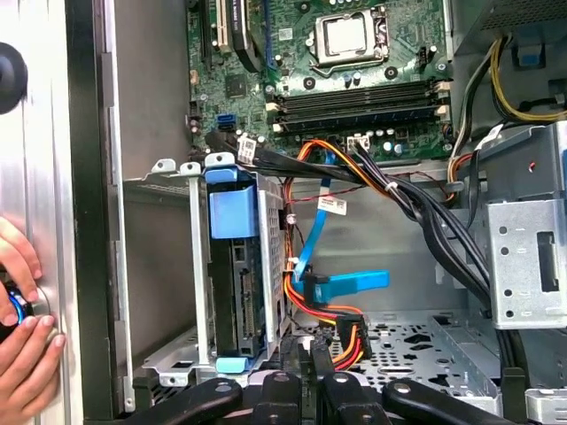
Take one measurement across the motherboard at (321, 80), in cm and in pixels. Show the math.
Actual size ≈ 24.0 cm
Endpoints: (190, 80), (449, 80)
Size in pixels = 449 − 190 = 259 px
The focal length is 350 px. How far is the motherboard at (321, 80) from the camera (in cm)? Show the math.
Distance = focal length × actual size ÷ size in pixels = 350 × 24.0 ÷ 259 = 32.4 cm
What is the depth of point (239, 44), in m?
0.274
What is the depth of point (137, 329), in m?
0.234
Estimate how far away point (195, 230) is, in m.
0.202
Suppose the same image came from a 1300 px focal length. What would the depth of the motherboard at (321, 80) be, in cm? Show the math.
Distance = focal length × actual size ÷ size in pixels = 1300 × 24.0 ÷ 259 = 120.5 cm
